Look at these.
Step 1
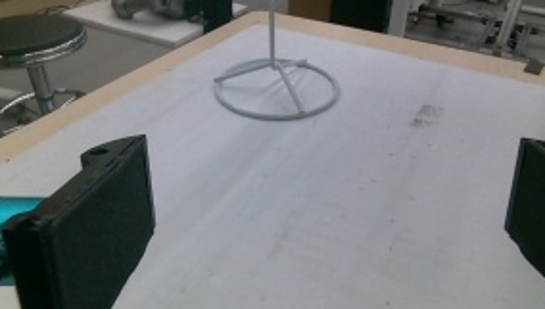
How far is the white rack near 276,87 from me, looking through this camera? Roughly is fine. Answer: 47 centimeters
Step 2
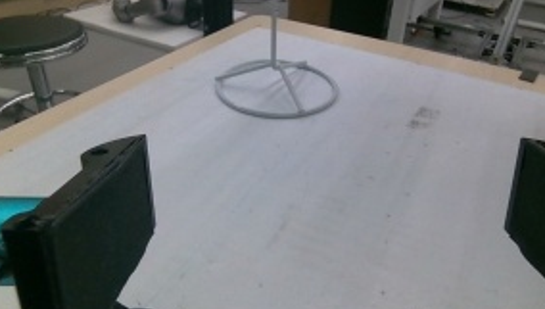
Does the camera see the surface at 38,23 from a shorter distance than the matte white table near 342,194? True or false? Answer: false
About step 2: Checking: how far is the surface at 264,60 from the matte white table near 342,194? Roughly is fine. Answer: 25 centimeters
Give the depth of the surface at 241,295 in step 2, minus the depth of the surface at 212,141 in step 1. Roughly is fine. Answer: -13 centimeters
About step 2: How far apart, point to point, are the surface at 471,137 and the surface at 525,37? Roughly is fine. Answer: 236 centimeters
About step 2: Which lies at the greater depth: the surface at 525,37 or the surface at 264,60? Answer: the surface at 525,37
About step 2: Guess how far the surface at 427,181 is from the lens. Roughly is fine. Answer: 35 centimeters
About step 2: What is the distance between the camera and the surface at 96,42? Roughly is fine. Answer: 222 centimeters
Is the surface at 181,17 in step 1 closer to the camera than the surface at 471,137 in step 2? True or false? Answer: false
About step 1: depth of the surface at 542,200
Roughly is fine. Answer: 7 centimeters
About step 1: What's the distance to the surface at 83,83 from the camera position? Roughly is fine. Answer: 182 centimeters
